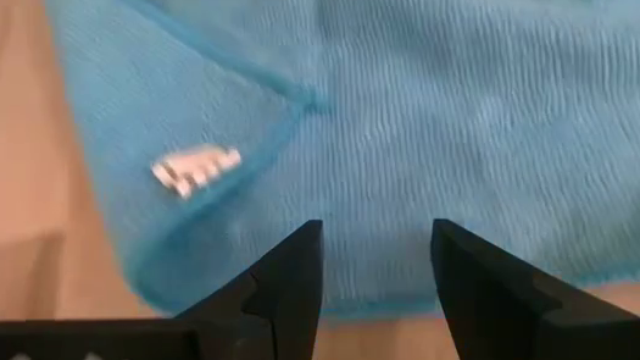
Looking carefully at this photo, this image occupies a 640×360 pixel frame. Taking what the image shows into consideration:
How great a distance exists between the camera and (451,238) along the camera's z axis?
0.295 ft

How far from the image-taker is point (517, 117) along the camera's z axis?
0.13 m

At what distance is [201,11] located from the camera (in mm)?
167

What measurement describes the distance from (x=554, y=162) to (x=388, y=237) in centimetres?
5.7

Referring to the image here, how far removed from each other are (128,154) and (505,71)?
138 mm

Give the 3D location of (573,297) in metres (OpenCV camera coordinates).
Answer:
(0.041, 0.019, 0.062)

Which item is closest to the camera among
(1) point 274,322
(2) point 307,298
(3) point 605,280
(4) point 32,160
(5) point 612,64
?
(1) point 274,322

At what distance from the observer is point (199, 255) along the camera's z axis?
130mm

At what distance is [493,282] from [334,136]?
0.256 ft

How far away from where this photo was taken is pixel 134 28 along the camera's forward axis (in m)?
0.17

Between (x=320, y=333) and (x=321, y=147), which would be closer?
(x=320, y=333)

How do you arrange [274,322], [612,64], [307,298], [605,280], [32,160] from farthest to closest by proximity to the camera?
[32,160] → [612,64] → [605,280] → [307,298] → [274,322]

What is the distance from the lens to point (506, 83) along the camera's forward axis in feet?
0.43

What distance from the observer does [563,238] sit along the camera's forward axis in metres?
0.11

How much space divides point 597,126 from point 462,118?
0.04m

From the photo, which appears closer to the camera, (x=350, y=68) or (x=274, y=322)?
(x=274, y=322)

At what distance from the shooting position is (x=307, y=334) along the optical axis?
8.3 centimetres

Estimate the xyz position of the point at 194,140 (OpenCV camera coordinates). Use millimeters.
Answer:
(-45, -14, 145)

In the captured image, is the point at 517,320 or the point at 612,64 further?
the point at 612,64

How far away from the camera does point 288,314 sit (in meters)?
0.07

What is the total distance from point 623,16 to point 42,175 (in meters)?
0.22

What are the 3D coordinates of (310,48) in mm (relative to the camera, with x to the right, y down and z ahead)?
(-4, -50, 151)

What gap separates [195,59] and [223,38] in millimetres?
14
